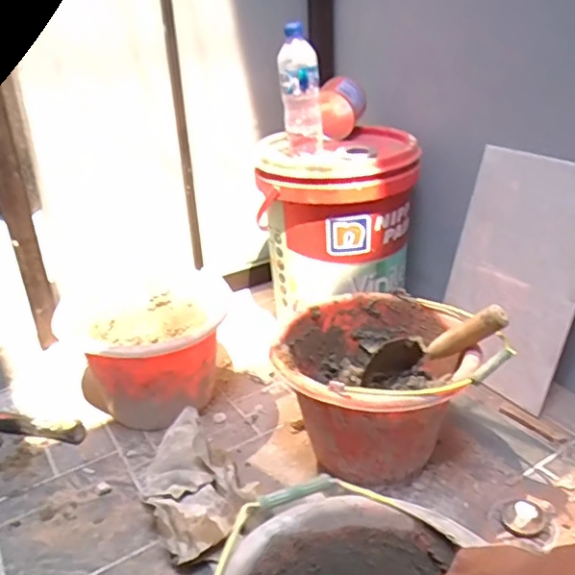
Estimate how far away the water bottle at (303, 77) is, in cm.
102.8
